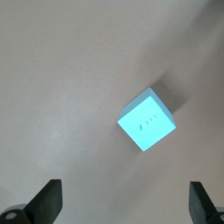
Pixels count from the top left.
Q: What move in the plane perpendicular to the gripper's axis makes the tool tip face the light blue block @ (x=146, y=119) head-on?
A: Right: 2 centimetres, then up: 4 centimetres
Q: Distance from the jaw tips to the light blue block @ (x=146, y=119) along the approach axis?
A: Approx. 14 centimetres
